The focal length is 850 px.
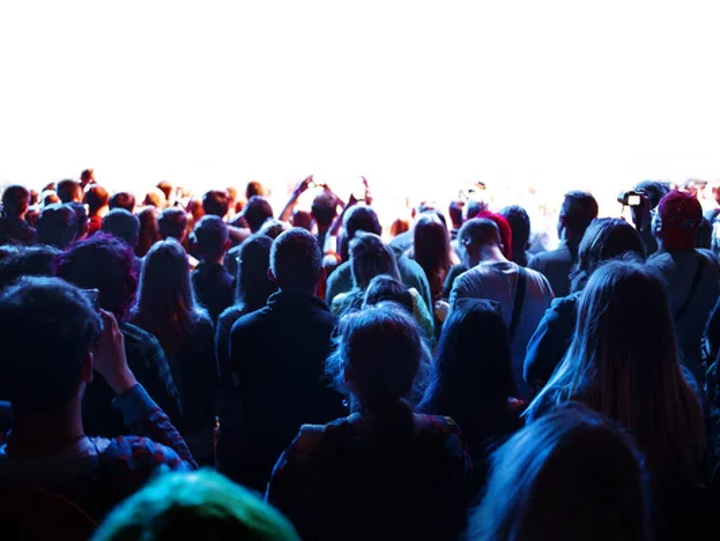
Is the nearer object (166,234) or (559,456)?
(559,456)

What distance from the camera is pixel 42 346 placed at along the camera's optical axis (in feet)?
5.98

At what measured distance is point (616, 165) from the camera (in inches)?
741

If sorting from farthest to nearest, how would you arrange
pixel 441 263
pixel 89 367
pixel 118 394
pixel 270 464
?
pixel 441 263 > pixel 270 464 > pixel 118 394 > pixel 89 367

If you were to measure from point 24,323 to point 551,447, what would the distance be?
3.77 feet

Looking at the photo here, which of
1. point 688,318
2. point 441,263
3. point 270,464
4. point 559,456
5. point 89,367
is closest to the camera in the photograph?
point 559,456

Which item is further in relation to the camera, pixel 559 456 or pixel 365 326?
pixel 365 326

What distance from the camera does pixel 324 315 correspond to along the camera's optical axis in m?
3.26

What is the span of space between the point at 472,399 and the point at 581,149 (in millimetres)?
17198

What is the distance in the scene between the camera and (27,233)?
5994mm

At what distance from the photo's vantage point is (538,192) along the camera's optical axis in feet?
52.0

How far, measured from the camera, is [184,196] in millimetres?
10408

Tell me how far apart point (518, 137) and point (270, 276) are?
16068mm

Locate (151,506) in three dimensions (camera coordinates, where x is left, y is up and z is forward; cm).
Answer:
(24, -27, 97)

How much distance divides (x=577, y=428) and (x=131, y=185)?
16.2m

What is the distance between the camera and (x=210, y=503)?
0.95 meters

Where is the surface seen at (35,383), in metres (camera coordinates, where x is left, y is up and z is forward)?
(0.69, -0.24, 1.81)

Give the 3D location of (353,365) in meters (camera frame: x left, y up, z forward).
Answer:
(0.02, -0.25, 2.22)

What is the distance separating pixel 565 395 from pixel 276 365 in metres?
1.19

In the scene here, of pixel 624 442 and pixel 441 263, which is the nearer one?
pixel 624 442

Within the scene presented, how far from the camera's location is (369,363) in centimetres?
219

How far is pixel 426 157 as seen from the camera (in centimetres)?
1908

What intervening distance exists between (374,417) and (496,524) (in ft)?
2.70
